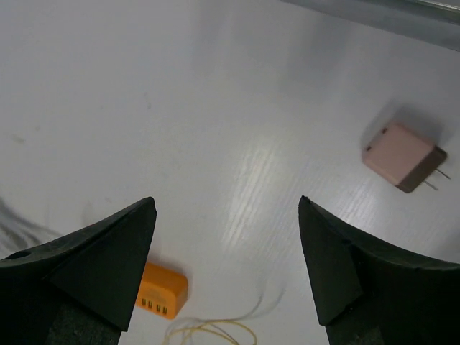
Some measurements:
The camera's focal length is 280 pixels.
Suppose the wrist-camera picture is spun 180 degrees. Of the yellow charger or the pink USB charger block @ 405,157, which ends up closer to the image's bottom?
the pink USB charger block

Sweeping across the picture rightward, which of the yellow charger or the pink USB charger block @ 405,157 gets touched last?
the pink USB charger block

If the image's left-right axis were reversed, which side of the yellow charger would the pink USB charger block @ 405,157 be on: right or left?
left

Starting a slow upward pan at the bottom of the picture, which would a viewer see before the other: the yellow charger or the pink USB charger block @ 405,157?
the yellow charger

If a background remover erased everything farther away than the nearer of the pink USB charger block @ 405,157 and the yellow charger, would the pink USB charger block @ 405,157 survive?
yes

